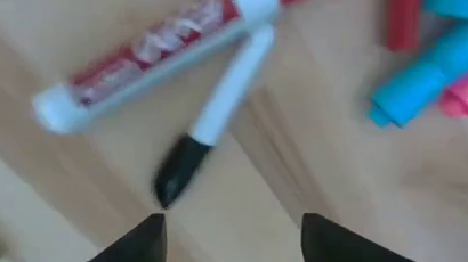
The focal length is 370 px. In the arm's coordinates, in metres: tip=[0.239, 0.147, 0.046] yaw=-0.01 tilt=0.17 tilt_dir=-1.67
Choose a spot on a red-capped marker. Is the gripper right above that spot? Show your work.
Red-capped marker: at (176, 40)
Spot straight below the gripper: (225, 137)
Error right in the picture ≈ -0.018 m
Error up in the picture ≈ 0.044 m
Picture right, in the arm's axes = (cos(yaw), sin(yaw)) = (cos(-0.01), sin(-0.01)) = (1.000, -0.010)
Picture up, in the arm's axes = (-sin(yaw), cos(yaw)) = (0.010, 1.000)
Move = error right × picture right + error up × picture up = -0.018 × (1.000, -0.010) + 0.044 × (0.010, 1.000) = (-0.018, 0.044) m
Target = tip + move = (0.239, 0.147) + (-0.018, 0.044) = (0.221, 0.191) m
Distance to move = √((-0.018)² + 0.044²) = 0.048 m
Lined up (within 0.02 m)? 0.048 ≥ 0.02, so no
